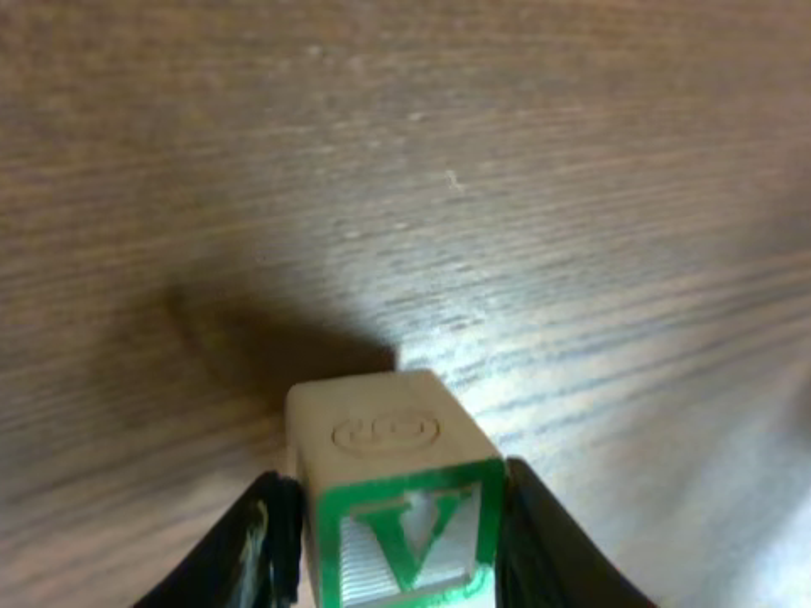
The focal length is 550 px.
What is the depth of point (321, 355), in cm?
10.5
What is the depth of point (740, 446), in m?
0.213
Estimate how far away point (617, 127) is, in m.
0.124
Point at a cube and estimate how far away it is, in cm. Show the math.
Location: (394, 453)
Edge pixels: (308, 502), (503, 477)
Span in the image = √((503 − 308)² + (502 − 477)²) = 197 px
Physical span ≈ 2.8 cm
Distance from the camera = focal length × physical span ÷ span in the image = 550 × 2.8 ÷ 197 = 7.8 cm
